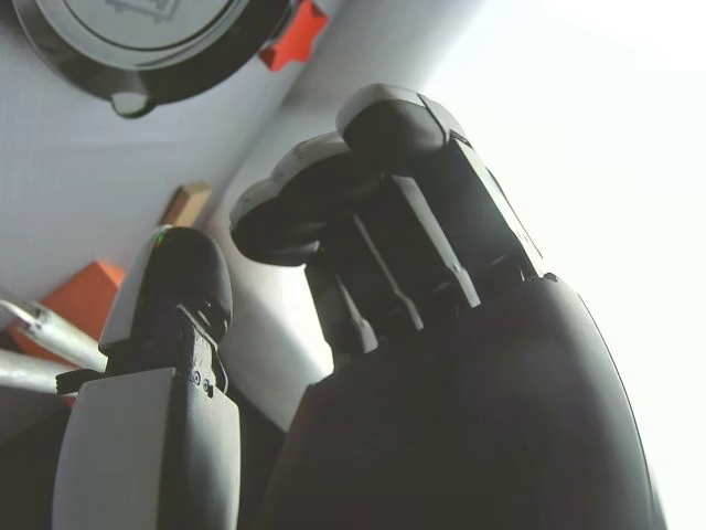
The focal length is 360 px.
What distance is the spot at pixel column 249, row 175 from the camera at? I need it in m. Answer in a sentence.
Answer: The camera is separated from the spot at pixel column 249, row 175 by 0.432 m.
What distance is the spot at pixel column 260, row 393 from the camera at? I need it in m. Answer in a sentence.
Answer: The camera is separated from the spot at pixel column 260, row 393 by 0.581 m.
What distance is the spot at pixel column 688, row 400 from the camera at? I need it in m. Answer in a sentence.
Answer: The camera is separated from the spot at pixel column 688, row 400 by 0.403 m.
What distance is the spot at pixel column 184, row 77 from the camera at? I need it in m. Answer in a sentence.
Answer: The camera is separated from the spot at pixel column 184, row 77 by 0.236 m.
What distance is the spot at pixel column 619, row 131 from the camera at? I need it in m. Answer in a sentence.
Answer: The camera is separated from the spot at pixel column 619, row 131 by 0.325 m.
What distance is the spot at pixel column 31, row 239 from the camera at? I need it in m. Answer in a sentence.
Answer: The camera is separated from the spot at pixel column 31, row 239 by 0.268 m.
